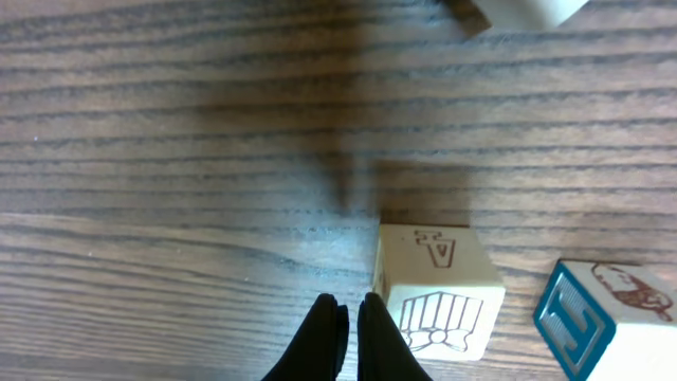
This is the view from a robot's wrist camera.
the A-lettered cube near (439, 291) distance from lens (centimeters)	9
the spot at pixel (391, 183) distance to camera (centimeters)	11
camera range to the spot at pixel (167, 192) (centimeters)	11
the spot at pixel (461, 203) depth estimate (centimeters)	11
